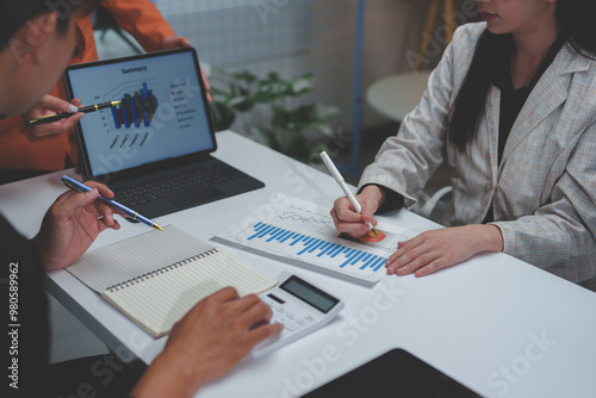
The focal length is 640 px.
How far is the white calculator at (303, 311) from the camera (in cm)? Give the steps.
Edges: (251, 353), (343, 307)
Physical span: about 16.4 cm
Span in pixels = sqrt((343 - 251)^2 + (353 - 307)^2) = 103 px
Distance from the camera = focal length * physical span / span in pixels = 640 * 16.4 / 103 = 101.9 cm
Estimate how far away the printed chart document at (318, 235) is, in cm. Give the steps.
Edges: (229, 227), (386, 273)
Physical span: about 32.1 cm
Span in pixels = sqrt((386 - 229)^2 + (273 - 227)^2) = 164 px
Distance from the camera = focal length * physical span / span in pixels = 640 * 32.1 / 164 = 125.3 cm
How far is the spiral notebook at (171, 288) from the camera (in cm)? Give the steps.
Edges: (67, 269), (275, 284)
Physical span: about 36.8 cm
Span in pixels = sqrt((275 - 67)^2 + (284 - 269)^2) = 209 px
Distance from the camera = focal length * physical span / span in pixels = 640 * 36.8 / 209 = 112.7 cm
